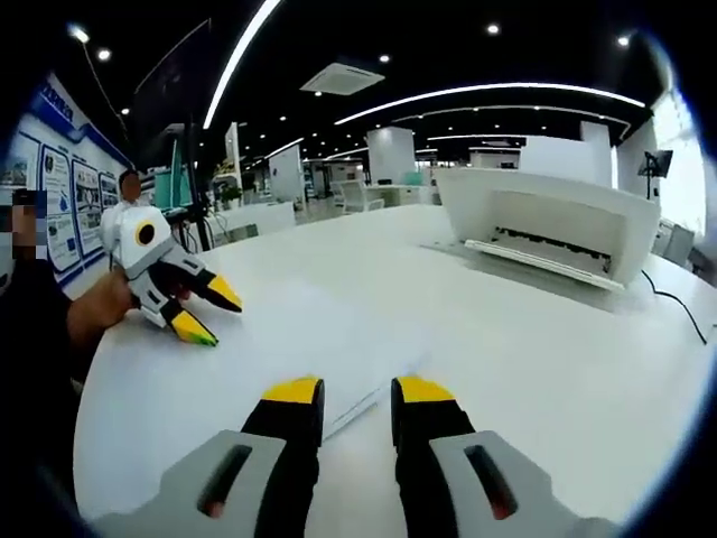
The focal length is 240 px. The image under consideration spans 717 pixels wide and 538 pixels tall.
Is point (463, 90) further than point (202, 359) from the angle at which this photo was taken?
Yes

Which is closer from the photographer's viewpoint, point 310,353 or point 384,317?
point 310,353

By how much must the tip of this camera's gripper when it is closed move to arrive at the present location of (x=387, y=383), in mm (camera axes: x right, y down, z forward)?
(10, 23, 26)

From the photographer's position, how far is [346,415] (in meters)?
0.13

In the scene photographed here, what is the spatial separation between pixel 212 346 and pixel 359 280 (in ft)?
0.66

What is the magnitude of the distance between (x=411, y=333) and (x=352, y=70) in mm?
3375

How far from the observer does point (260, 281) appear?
0.34 m

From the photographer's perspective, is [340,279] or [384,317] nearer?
[384,317]

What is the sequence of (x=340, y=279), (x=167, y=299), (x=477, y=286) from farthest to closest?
1. (x=340, y=279)
2. (x=477, y=286)
3. (x=167, y=299)

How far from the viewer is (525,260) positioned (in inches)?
10.55

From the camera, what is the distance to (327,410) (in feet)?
0.44

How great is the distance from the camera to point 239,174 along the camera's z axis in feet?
9.69

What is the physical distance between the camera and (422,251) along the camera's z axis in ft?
1.35

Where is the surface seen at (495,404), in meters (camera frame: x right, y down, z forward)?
(0.091, 0.087, 0.118)

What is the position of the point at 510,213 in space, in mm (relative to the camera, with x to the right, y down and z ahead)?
(269, -104, 343)

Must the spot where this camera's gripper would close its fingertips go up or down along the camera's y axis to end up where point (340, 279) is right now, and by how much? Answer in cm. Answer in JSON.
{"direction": "up", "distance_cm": 4.6}

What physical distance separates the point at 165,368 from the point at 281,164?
2905 mm

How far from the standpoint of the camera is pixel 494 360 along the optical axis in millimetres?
155

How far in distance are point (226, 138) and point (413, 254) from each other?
4.00 metres

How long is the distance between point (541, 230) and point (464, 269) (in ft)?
0.60

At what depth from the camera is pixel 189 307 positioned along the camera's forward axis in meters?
0.27

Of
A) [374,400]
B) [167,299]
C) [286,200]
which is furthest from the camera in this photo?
[286,200]

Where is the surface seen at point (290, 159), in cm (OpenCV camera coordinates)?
(-76.6, -129.8, 242.0)

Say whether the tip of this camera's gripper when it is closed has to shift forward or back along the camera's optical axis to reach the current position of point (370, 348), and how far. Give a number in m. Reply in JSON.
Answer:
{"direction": "forward", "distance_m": 0.064}

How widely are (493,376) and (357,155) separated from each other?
5.84m

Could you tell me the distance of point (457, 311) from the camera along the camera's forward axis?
0.23 meters

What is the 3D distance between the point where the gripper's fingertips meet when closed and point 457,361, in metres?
0.08
